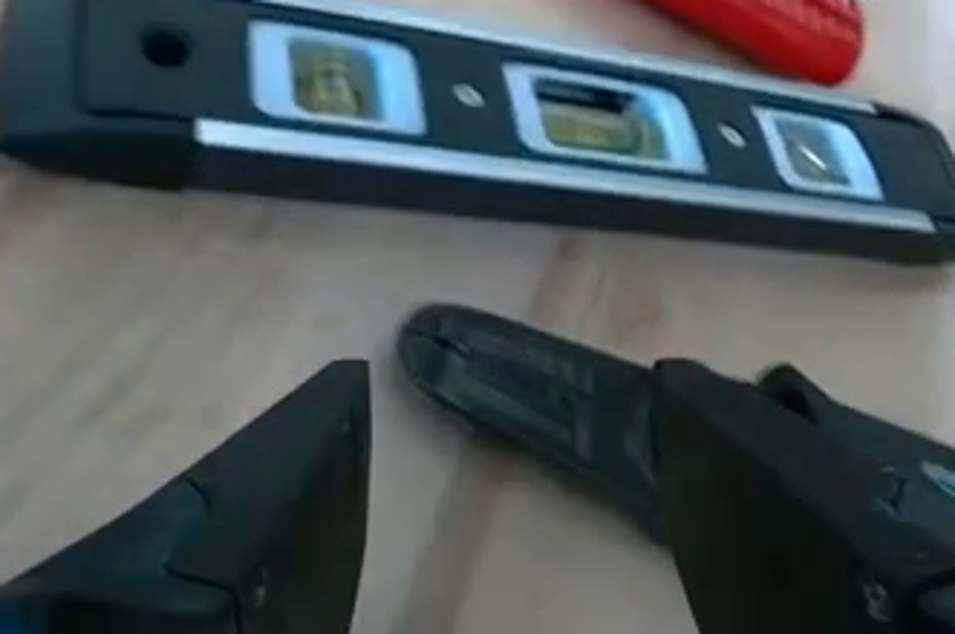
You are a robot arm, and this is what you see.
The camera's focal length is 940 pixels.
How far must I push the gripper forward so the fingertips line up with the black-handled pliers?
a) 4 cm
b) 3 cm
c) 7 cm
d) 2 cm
a
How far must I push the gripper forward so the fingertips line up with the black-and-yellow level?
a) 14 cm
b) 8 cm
b
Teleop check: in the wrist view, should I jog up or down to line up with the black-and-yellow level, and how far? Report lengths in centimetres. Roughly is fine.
Up: 2 cm.
